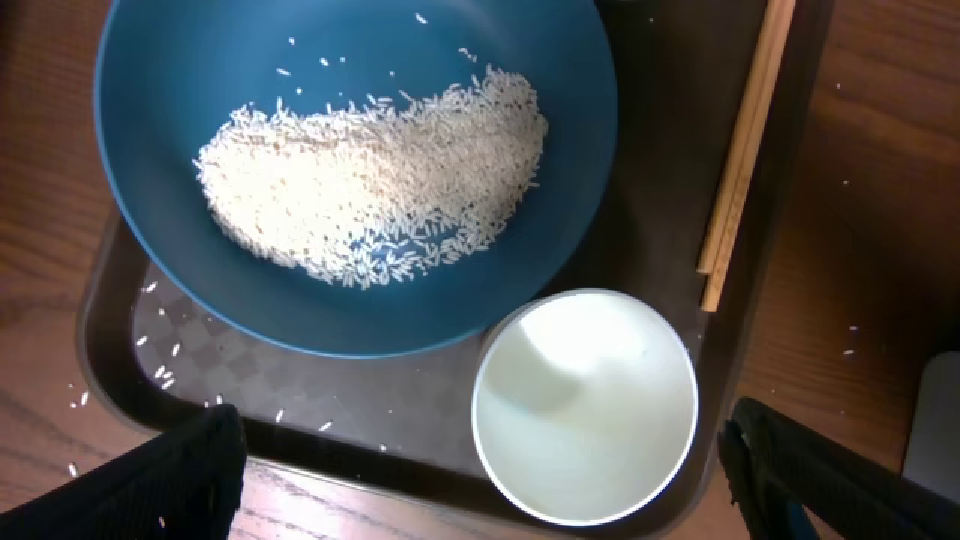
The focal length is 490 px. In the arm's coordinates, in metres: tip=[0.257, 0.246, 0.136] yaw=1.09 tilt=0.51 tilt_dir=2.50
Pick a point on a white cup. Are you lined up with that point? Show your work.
White cup: pixel (585, 387)
Where the gripper would land: (451, 360)
Gap right in the picture ≈ 0.066 m
Gap up in the picture ≈ -0.014 m
Picture right, in the arm's axes = (cos(yaw), sin(yaw)) = (cos(1.09), sin(1.09)) = (0.462, 0.887)
Picture up, in the arm's axes = (-sin(yaw), cos(yaw)) = (-0.887, 0.462)
Move = gap right * picture right + gap up * picture up = 0.066 * (0.462, 0.887) + (-0.014) * (-0.887, 0.462) = (0.043, 0.052) m
New position = tip + move = (0.257, 0.246) + (0.043, 0.052) = (0.300, 0.298) m
Length of the move = sqrt(0.043^2 + 0.052^2) = 0.067 m
Lined up (within 0.02 m)? 0.067 >= 0.02, so no
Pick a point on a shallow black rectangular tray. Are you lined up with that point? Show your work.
Shallow black rectangular tray: pixel (681, 39)
Where the gripper would land: (451, 360)
Gap right in the picture ≈ 0.120 m
Gap up in the picture ≈ 0.166 m
Picture right, in the arm's axes = (cos(yaw), sin(yaw)) = (cos(1.09), sin(1.09)) = (0.462, 0.887)
Picture up, in the arm's axes = (-sin(yaw), cos(yaw)) = (-0.887, 0.462)
Move = gap right * picture right + gap up * picture up = 0.120 * (0.462, 0.887) + 0.166 * (-0.887, 0.462) = (-0.092, 0.183) m
New position = tip + move = (0.257, 0.246) + (-0.092, 0.183) = (0.165, 0.429) m
Length of the move = sqrt((-0.092)^2 + 0.183^2) = 0.205 m
Lined up (within 0.02 m)? 0.205 >= 0.02, so no
